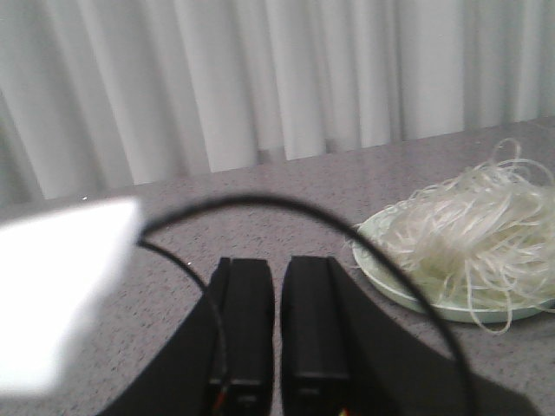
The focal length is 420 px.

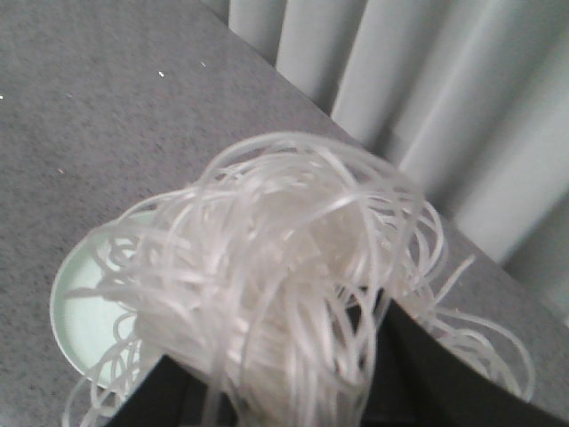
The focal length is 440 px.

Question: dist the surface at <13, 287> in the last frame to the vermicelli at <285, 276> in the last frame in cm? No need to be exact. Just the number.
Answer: 40

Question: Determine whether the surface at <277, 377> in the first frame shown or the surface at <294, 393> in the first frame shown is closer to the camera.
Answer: surface at <294, 393> in the first frame shown

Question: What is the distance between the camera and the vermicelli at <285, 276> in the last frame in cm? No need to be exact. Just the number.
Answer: 10

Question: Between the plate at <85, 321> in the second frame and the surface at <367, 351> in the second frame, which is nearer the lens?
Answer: surface at <367, 351> in the second frame

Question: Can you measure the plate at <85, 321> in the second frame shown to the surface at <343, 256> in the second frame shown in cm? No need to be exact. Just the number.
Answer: 35

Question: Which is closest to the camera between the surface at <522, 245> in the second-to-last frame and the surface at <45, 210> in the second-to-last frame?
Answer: surface at <522, 245> in the second-to-last frame

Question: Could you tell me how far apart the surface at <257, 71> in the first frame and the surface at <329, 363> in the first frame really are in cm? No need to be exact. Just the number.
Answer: 66

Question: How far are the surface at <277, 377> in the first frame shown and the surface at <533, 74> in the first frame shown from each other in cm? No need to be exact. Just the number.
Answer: 68

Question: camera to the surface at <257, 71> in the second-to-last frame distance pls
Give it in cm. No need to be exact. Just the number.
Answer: 70

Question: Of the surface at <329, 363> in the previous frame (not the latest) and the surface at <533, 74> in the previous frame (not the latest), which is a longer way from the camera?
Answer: surface at <533, 74> in the previous frame (not the latest)

